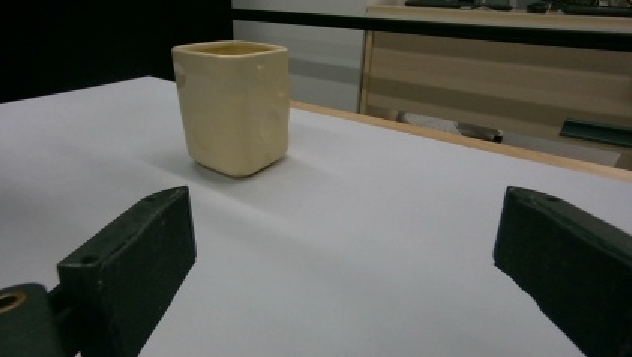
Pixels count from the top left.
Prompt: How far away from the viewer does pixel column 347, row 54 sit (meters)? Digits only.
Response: 1.485

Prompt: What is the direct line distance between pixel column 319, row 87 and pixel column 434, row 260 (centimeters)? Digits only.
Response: 151.0

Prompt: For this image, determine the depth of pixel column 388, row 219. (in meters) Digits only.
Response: 0.256

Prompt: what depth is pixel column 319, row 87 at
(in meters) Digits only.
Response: 1.637

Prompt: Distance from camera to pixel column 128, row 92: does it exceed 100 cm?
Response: Nope.

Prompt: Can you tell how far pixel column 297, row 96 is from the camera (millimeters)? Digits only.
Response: 1730

